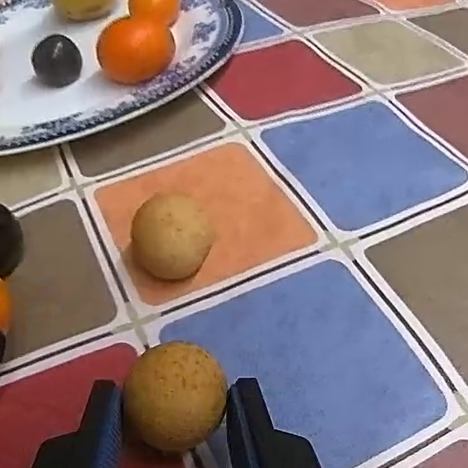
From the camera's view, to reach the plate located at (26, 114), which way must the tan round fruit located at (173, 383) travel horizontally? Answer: left
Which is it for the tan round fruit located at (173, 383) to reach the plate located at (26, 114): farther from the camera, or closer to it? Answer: farther
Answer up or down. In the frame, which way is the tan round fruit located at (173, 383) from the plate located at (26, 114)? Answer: down
